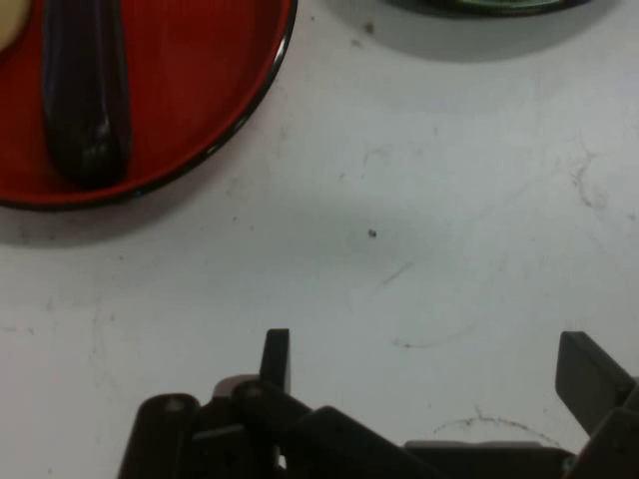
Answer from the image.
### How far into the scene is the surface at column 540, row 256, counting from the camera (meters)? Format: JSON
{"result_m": 0.315}

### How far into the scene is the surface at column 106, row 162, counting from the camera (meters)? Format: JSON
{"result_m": 0.309}

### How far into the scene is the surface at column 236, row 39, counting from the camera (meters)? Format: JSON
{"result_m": 0.346}

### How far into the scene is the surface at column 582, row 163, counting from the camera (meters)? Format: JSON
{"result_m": 0.323}

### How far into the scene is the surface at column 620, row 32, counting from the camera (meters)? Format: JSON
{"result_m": 0.338}

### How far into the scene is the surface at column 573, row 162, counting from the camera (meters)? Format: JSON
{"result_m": 0.324}

